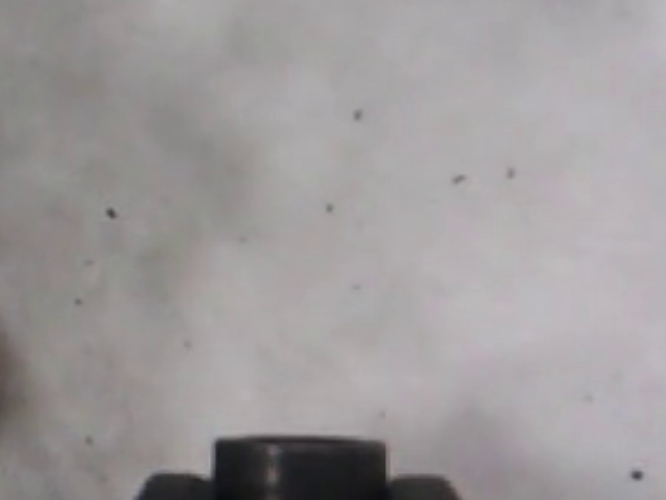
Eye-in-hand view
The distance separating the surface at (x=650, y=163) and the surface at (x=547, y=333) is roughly 2.4 cm.
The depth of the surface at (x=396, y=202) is 15.2 cm.
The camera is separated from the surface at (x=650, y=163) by 14.2 cm.
